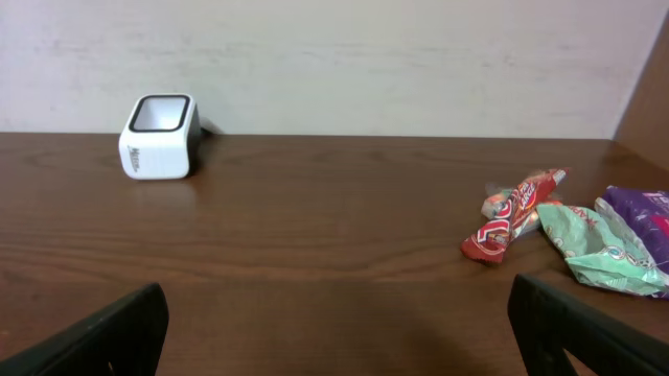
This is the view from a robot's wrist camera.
Query: Is the green packet located at column 609, row 265 less than 20 in from where the fingers end? (yes/no)
Result: yes
Query: sideways move needed to align with the purple packet located at column 640, row 205? Roughly is fine.
Result: 13 in to the right
Query: How far does the arm still need to advance before the fingertips are even with the purple packet located at column 640, row 205? Roughly is fine.
Result: 10 in
Query: Sideways move to line up with the red snack wrapper located at column 484, row 245, please. Roughly is fine.
Result: 6 in to the right
